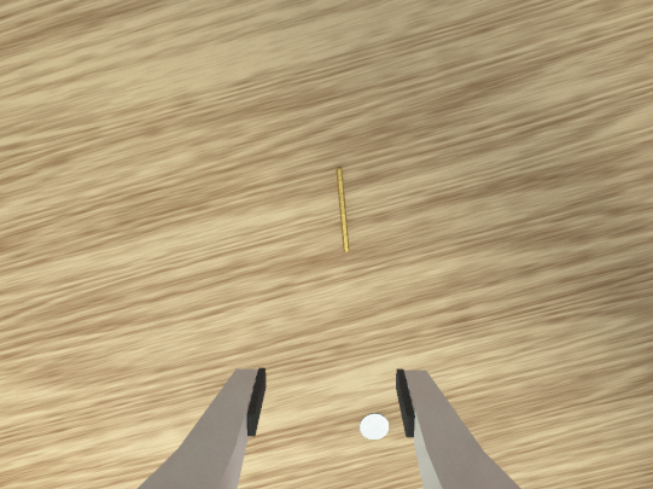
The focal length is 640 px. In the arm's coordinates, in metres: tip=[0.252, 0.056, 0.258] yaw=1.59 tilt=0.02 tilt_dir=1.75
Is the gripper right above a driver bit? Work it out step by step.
Driver bit: pixel (342, 209)
Where the gripper would land: (322, 191)
Gap right in the picture: about 0.013 m
Gap up in the picture: about -0.012 m
Picture right, in the arm's axes = (cos(yaw), sin(yaw)) = (cos(1.59), sin(1.59)) = (-0.019, 1.000)
Picture up, in the arm's axes = (-sin(yaw), cos(yaw)) = (-1.000, -0.019)
Move = gap right * picture right + gap up * picture up = 0.013 * (-0.019, 1.000) + (-0.012) * (-1.000, -0.019) = (0.012, 0.013) m
Goal = tip + move = (0.252, 0.056) + (0.012, 0.013) = (0.264, 0.069) m
Length of the move = sqrt(0.012^2 + 0.013^2) = 0.018 m
Lined up (within 0.02 m)? 0.018 < 0.02, so yes
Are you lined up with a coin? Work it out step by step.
Coin: pixel (374, 426)
Where the gripper would land: (322, 191)
Gap right in the picture: about 0.040 m
Gap up in the picture: about -0.179 m
Picture right, in the arm's axes = (cos(yaw), sin(yaw)) = (cos(1.59), sin(1.59)) = (-0.019, 1.000)
Picture up, in the arm's axes = (-sin(yaw), cos(yaw)) = (-1.000, -0.019)
Move = gap right * picture right + gap up * picture up = 0.040 * (-0.019, 1.000) + (-0.179) * (-1.000, -0.019) = (0.178, 0.043) m
Goal = tip + move = (0.252, 0.056) + (0.178, 0.043) = (0.430, 0.099) m
Length of the move = sqrt(0.178^2 + 0.043^2) = 0.183 m
Lined up (within 0.02 m)? 0.183 >= 0.02, so no
